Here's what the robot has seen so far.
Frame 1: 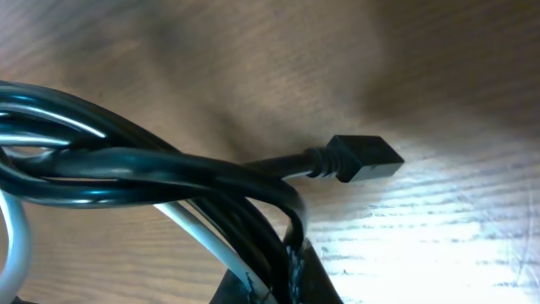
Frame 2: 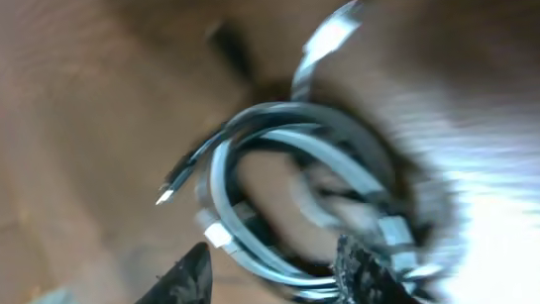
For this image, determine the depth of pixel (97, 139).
338 millimeters
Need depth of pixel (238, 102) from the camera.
188 millimeters
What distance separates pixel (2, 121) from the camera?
610 millimeters
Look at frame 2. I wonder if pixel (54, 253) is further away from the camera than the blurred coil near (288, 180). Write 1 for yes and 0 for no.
1
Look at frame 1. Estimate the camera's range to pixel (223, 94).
180 millimeters
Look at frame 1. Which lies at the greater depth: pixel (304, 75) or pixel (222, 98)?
Pixel (222, 98)
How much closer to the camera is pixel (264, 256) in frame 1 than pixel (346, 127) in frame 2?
66 millimeters
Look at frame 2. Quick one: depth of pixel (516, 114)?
107 millimeters
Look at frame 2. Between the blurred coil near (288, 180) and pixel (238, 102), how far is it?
54 millimeters
